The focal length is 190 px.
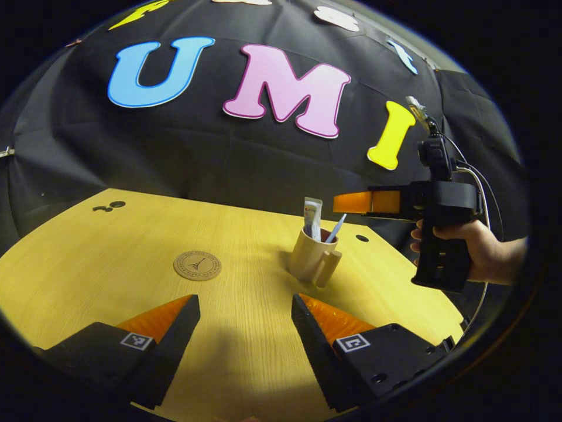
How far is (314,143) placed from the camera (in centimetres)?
54.7

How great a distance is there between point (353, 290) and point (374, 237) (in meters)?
0.434

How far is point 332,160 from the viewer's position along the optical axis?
0.590 m

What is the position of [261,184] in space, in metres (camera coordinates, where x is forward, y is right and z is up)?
(0.591, -0.061, 0.097)

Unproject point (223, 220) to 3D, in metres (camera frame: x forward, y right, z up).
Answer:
(0.504, -0.158, -0.029)

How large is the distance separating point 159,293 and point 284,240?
0.334 metres

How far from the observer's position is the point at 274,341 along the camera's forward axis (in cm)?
19.2

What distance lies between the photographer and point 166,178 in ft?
1.671

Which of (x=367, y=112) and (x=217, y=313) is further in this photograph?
(x=367, y=112)

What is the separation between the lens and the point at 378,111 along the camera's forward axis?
1.730 ft

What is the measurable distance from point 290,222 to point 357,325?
1.706 feet

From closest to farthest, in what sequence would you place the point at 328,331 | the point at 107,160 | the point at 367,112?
the point at 328,331, the point at 107,160, the point at 367,112

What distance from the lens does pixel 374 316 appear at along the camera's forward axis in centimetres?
26.9

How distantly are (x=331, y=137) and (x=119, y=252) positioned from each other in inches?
25.83

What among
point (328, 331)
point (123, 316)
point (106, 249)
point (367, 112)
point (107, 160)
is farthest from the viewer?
point (367, 112)

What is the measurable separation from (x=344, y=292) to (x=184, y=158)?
573mm

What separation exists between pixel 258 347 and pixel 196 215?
41.7cm

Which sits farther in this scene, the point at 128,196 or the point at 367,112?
the point at 367,112

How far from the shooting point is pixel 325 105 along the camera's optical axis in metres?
0.485

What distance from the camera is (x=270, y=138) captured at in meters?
0.510

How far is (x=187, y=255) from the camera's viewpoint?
317mm

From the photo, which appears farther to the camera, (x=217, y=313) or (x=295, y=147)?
(x=295, y=147)

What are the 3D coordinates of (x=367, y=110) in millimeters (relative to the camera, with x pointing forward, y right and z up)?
(520, 325, 394)
